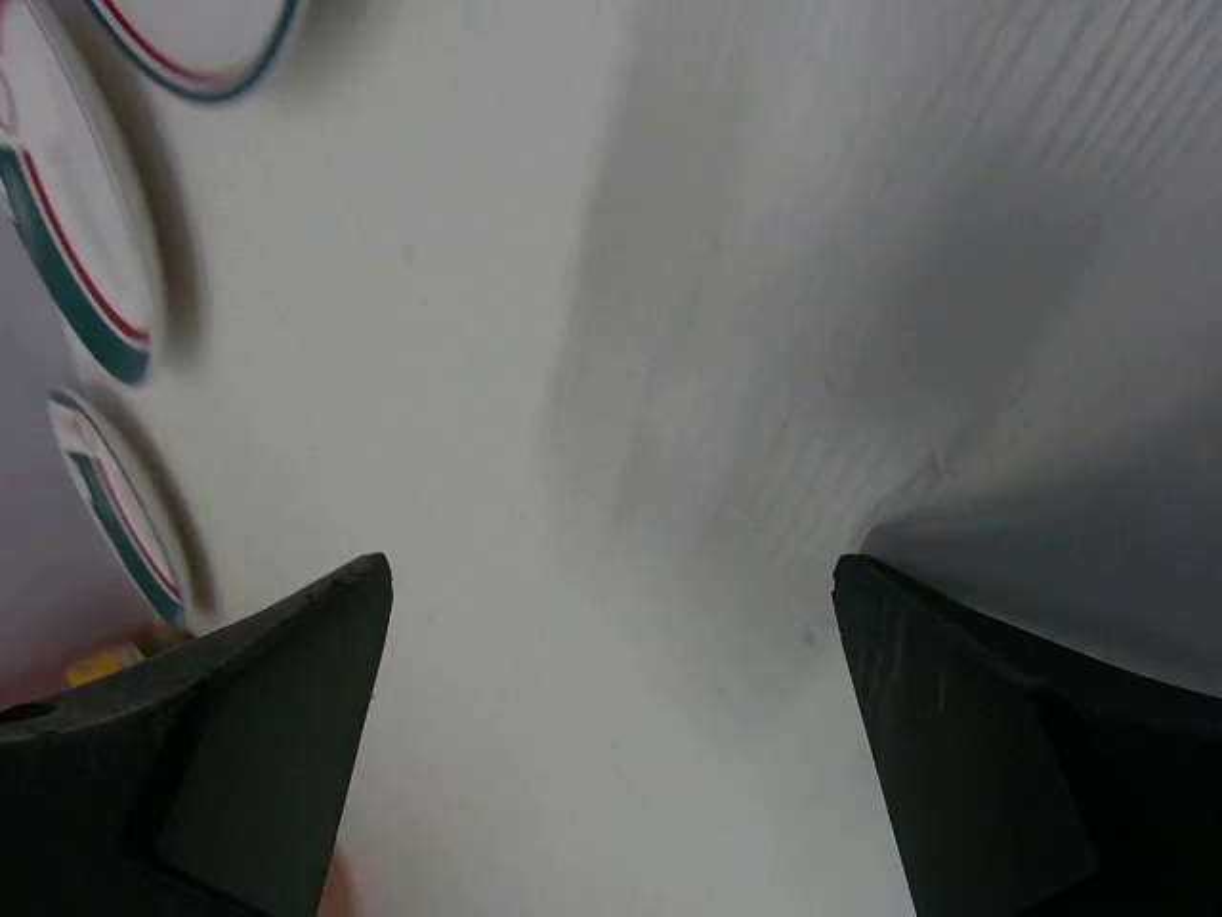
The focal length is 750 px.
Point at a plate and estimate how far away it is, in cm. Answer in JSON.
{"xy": [121, 511], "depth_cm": 55.5}
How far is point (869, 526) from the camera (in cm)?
13.9
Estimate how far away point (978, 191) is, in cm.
10.6
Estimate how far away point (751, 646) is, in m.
0.172
